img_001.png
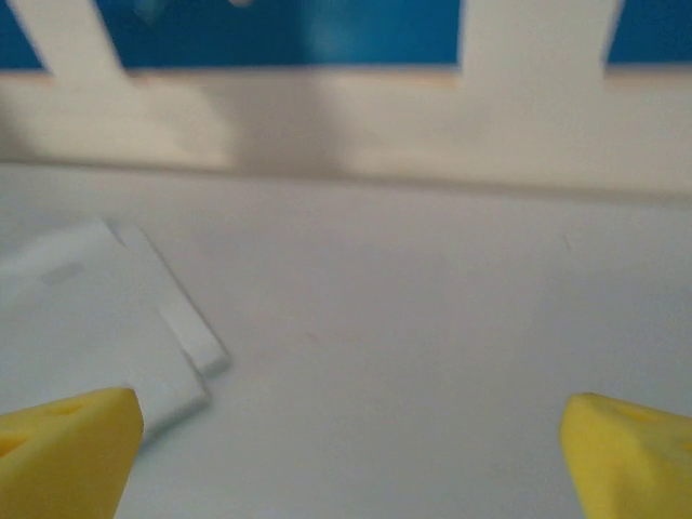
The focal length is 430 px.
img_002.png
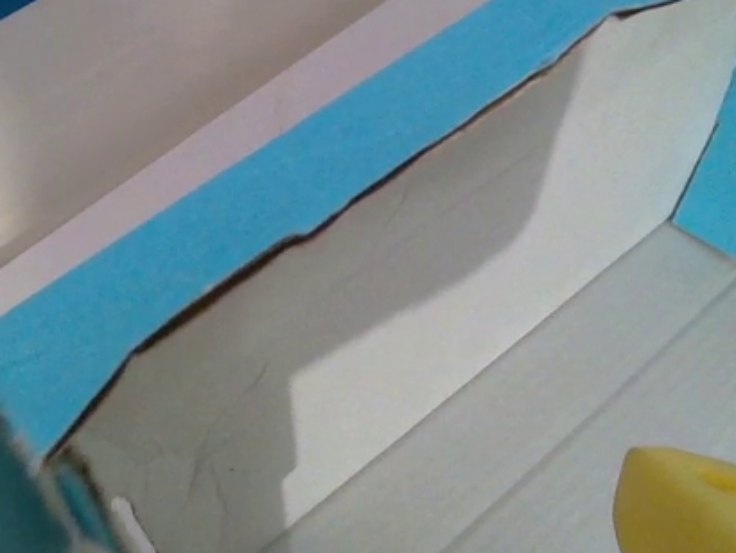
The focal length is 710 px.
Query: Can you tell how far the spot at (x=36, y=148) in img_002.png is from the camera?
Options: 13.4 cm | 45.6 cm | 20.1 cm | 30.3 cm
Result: 45.6 cm
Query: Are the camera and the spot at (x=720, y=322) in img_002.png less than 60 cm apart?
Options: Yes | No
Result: Yes
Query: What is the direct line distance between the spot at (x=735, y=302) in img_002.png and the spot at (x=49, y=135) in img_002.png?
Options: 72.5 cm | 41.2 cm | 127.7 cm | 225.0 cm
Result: 41.2 cm
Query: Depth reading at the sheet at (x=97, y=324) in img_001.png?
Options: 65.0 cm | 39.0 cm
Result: 39.0 cm
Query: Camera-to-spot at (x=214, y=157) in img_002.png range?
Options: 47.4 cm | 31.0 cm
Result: 47.4 cm
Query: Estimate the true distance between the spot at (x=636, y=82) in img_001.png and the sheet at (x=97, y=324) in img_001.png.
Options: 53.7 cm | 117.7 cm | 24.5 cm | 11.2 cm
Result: 53.7 cm
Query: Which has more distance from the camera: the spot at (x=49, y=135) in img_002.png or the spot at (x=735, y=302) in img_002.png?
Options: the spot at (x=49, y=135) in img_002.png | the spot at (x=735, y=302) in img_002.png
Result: the spot at (x=49, y=135) in img_002.png
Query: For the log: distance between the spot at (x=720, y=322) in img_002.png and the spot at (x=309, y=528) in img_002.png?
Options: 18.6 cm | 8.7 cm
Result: 18.6 cm
